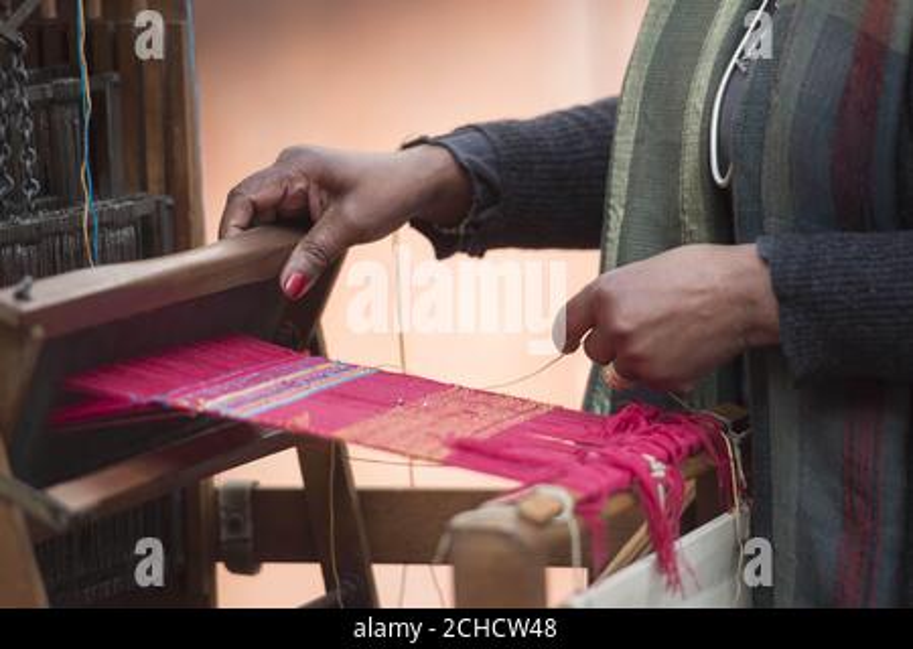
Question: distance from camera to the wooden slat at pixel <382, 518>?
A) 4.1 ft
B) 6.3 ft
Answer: B)

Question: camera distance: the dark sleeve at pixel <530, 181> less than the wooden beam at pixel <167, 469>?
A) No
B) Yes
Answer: A)

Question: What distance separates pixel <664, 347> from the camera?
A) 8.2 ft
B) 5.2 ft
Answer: B)

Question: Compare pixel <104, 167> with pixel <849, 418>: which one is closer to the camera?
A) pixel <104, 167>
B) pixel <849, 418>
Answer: B)

